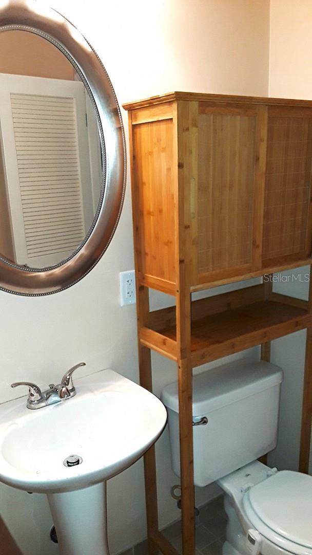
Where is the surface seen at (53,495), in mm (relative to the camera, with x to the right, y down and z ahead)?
(-288, 612, 1279)

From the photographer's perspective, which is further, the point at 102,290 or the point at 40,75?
the point at 102,290

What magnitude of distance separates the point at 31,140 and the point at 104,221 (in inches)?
13.2

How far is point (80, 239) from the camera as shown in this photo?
146 centimetres

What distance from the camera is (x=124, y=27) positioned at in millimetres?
1459

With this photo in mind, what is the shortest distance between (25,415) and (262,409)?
3.19ft

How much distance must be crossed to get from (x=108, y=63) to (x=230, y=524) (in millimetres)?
1730

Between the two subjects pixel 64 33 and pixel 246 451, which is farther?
pixel 246 451

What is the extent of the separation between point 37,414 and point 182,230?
70 cm

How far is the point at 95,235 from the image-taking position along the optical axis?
1484 millimetres

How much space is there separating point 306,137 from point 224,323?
29.1 inches

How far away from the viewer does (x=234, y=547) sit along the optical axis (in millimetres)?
1733

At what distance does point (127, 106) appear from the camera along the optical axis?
145 cm

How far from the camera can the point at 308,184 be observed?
1.67 meters

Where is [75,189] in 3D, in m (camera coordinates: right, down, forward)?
(-0.25, -0.28, 1.43)

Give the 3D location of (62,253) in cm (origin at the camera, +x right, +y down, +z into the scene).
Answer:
(-30, -8, 143)

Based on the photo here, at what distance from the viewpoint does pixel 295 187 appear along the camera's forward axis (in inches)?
64.4

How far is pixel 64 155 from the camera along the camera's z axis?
1394 mm

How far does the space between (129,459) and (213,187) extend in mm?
823

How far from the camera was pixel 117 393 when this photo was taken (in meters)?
1.48
